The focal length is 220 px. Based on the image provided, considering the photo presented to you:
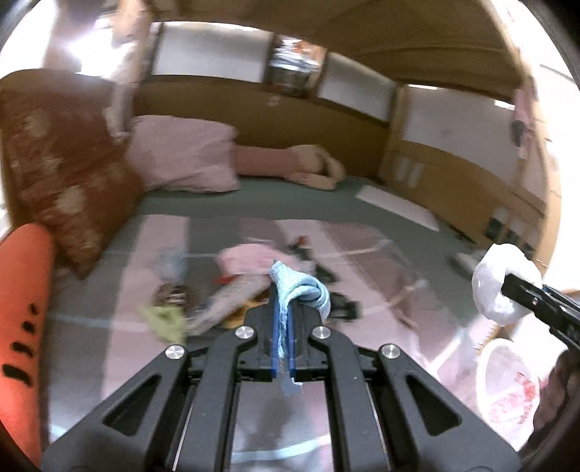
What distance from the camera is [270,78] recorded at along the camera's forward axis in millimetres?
1297

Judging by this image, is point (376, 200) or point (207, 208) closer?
point (207, 208)

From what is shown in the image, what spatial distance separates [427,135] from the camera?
1308 millimetres

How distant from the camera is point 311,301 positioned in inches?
4.37

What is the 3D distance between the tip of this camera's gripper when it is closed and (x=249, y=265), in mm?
236

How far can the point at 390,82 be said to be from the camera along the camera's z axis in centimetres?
141.4

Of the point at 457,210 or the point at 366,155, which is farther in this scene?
the point at 366,155

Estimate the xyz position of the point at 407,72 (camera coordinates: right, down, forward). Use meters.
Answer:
(0.897, -1.134, 1.070)

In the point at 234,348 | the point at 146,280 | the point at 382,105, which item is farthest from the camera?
the point at 382,105

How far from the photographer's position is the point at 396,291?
0.499 m

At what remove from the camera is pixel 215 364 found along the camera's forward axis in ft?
0.209

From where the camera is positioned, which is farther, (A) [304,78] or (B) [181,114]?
(A) [304,78]

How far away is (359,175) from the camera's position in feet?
5.682

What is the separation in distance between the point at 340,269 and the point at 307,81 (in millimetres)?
1496

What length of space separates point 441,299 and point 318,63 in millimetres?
1684

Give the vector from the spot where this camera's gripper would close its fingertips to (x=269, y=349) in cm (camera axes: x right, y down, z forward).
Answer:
(-0.4, 0.9, -5.6)

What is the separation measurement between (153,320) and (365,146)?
5.922 feet

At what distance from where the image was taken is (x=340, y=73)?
1.291m

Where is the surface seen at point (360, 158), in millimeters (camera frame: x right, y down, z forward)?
(641, -605, 1655)

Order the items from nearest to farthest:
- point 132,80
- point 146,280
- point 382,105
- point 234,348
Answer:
point 234,348 < point 146,280 < point 132,80 < point 382,105

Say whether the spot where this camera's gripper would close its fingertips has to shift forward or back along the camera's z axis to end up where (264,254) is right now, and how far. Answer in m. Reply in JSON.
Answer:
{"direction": "forward", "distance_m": 0.258}

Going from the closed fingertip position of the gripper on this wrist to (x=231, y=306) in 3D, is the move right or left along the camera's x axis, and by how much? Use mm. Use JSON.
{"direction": "left", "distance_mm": 71}

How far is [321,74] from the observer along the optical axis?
1.265 meters

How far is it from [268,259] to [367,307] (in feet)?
0.802

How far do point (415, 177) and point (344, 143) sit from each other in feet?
1.966

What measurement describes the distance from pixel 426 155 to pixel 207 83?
1.565m

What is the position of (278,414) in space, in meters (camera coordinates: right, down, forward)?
(-0.004, 0.240, 0.222)
